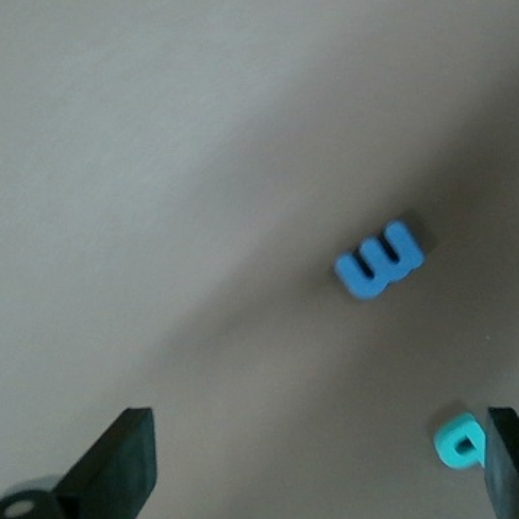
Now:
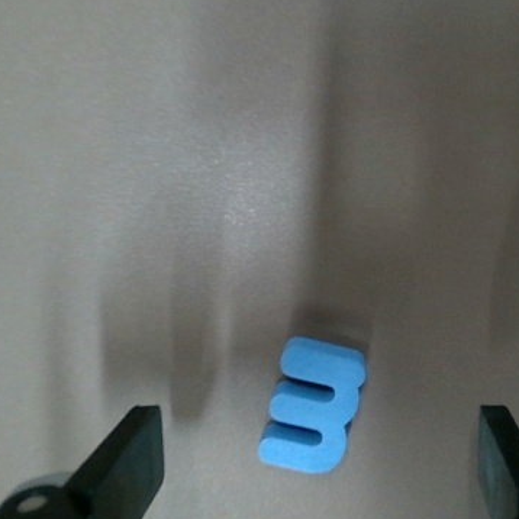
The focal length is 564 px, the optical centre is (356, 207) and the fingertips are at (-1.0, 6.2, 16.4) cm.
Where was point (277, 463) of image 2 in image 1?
[340, 273]
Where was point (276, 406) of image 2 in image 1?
[364, 244]
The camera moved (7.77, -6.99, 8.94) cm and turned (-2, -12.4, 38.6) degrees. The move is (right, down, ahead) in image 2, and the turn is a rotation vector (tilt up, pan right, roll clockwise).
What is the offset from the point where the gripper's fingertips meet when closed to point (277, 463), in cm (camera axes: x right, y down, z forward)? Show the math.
In image 1: (340, 273)
Lens distortion: small
With the camera's turn undone = (340, 273) rotated by (2, 12.4, -38.6) degrees = (494, 211)
Shift in y = 211 − 463 = -252 px
Pixels from centre = 211 − 207 = 4 px
Depth = (focal length × move down − pixels from centre × move ahead) / shift = (564 × (-6.99) − 4 × 8.94) / (-252) = (-3942.36 − 35.76) / (-252) = -3978.12 / (-252) = 15.8 cm
Right of the camera = (x − centre x) × depth / focal length = (277 − 356) × 15.8 / 564 = -2.2 cm
Down from the camera = (y − centre y) × depth / focal length = (463 − 207) × 15.8 / 564 = 7.2 cm
From the fingertips = (right, down, depth) − fingertips = (-2.2, 7.2, 15.8) − (-1.0, 6.2, 16.4) = (-1.2, 1.0, -0.6) cm
Between the fingers? yes
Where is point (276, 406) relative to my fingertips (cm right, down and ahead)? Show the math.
In image 1: (364, 244)
Lens distortion: small
With the camera's turn undone = (364, 244) rotated by (2, 12.4, -38.6) degrees = (495, 173)
Shift in y = 173 − 406 = -233 px
Pixels from centre = 173 − 207 = -34 px
Depth = (focal length × move down − pixels from centre × move ahead) / shift = (564 × (-6.99) − (-34) × 8.94) / (-233) = (-3942.36 − (-303.96)) / (-233) = -3638.4 / (-233) = 15.6 cm
Right of the camera = (x − centre x) × depth / focal length = (276 − 356) × 15.6 / 564 = -2.2 cm
Down from the camera = (y − centre y) × depth / focal length = (406 − 207) × 15.6 / 564 = 5.5 cm
From the fingertips = (right, down, depth) − fingertips = (-2.2, 5.5, 15.6) − (-1.0, 6.2, 16.4) = (-1.2, -0.7, -0.8) cm
Between the fingers? yes
